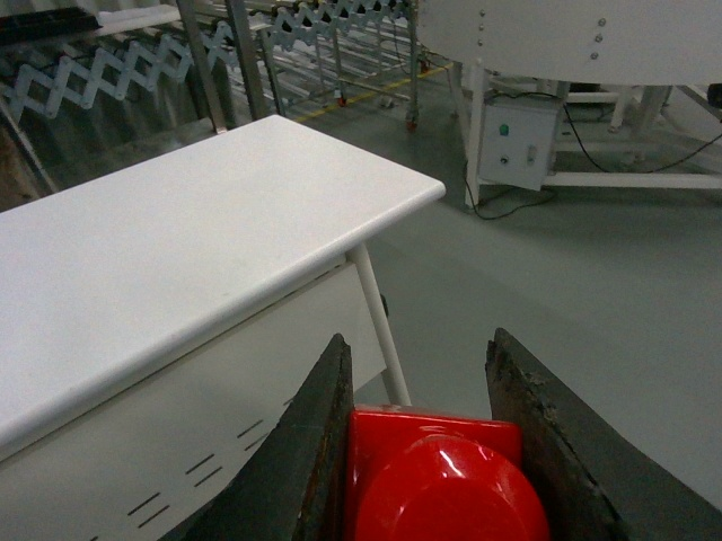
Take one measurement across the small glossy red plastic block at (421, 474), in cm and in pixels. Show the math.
Physical size: about 2.8 cm
Opposite edges: (346, 474), (524, 474)
Apparent size = 524 - 346 = 178 px
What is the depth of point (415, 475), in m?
0.067
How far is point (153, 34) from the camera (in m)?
1.602
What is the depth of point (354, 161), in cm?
77.0
